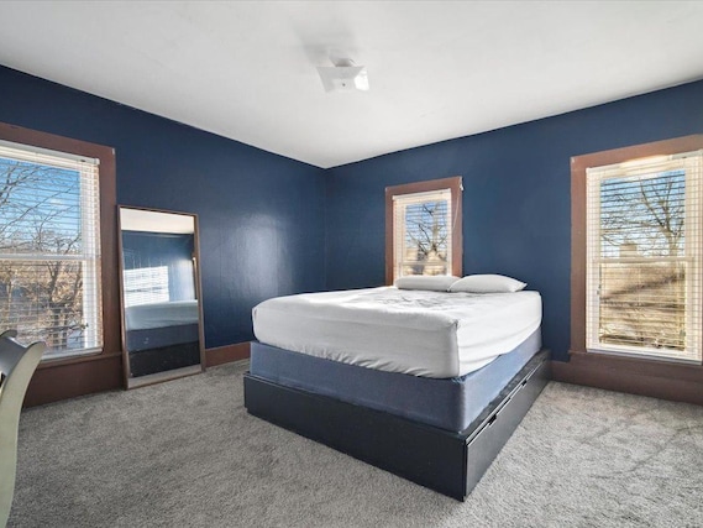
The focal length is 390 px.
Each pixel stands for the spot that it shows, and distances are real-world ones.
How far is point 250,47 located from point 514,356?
273 centimetres

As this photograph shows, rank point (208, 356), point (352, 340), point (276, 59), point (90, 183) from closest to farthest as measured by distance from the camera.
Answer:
point (352, 340) → point (276, 59) → point (90, 183) → point (208, 356)

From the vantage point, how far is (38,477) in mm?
2136

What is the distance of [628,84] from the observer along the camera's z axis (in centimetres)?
295

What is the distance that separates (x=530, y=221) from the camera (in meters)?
3.66

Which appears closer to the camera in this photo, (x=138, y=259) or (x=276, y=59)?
(x=276, y=59)

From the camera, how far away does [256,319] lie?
2796 mm

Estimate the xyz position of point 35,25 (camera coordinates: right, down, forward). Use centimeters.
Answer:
(-190, -144, 243)

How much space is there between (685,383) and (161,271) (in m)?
4.48

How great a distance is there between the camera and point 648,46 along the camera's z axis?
97.7 inches

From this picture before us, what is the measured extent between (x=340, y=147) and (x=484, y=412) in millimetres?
3369

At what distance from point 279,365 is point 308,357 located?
10.6 inches

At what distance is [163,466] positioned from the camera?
2.21 m

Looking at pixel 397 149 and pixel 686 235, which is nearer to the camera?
pixel 686 235

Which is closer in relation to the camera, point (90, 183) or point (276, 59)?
point (276, 59)

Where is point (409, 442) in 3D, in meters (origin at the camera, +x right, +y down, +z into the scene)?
(0.30, 0.91, 1.97)

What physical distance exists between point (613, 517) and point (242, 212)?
13.1ft

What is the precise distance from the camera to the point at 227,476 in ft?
6.89

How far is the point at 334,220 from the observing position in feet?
17.6

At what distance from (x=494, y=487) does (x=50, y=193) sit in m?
3.68

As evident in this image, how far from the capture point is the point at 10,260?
2.94 metres

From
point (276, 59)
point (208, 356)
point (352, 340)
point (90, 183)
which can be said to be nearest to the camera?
point (352, 340)

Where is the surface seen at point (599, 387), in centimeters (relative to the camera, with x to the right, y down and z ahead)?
(211, 105, 320)
